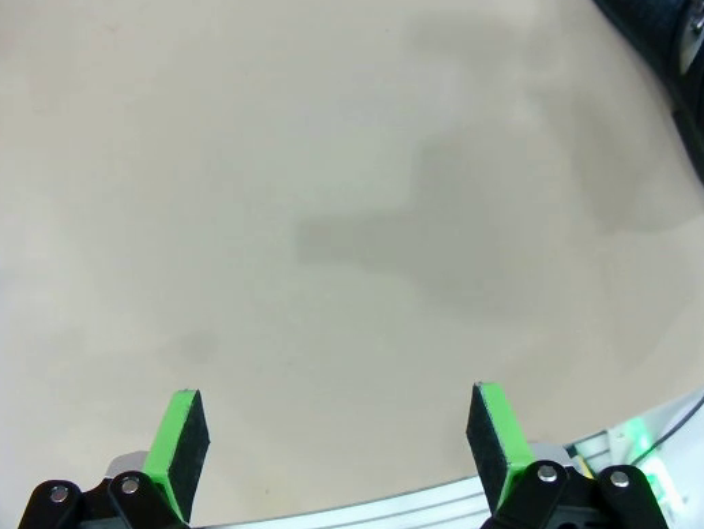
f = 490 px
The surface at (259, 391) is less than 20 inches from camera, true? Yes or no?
Yes
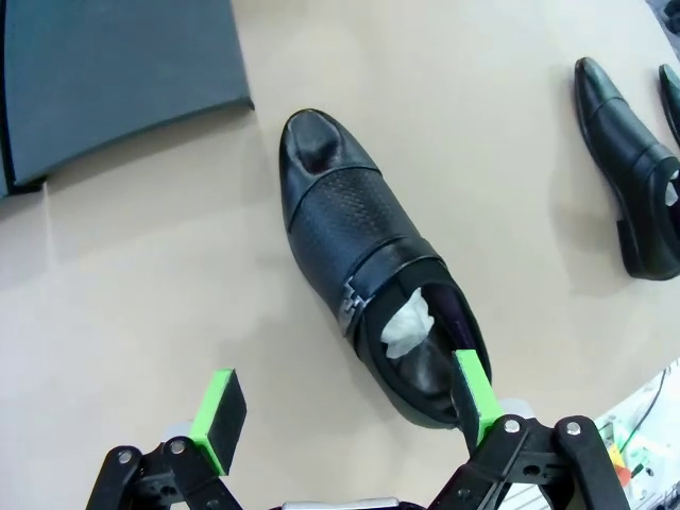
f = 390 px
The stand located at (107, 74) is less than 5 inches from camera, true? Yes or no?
No
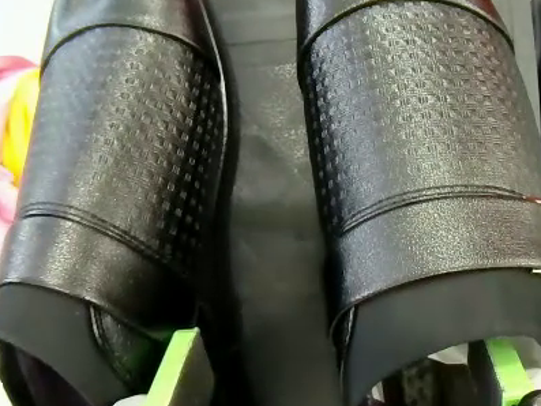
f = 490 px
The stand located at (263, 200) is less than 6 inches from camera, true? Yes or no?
No
